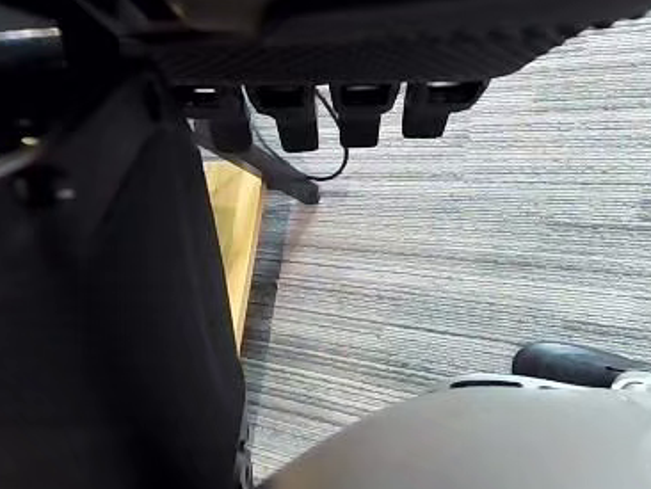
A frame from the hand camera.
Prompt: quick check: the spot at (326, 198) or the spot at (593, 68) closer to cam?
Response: spot at (593, 68)

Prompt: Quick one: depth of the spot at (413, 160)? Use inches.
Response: 25.8

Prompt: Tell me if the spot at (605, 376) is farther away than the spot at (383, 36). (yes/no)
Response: yes

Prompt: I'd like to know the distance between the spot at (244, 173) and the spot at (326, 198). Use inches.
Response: 5.0

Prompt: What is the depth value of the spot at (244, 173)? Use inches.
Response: 24.3

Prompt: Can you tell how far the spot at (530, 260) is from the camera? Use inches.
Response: 22.8

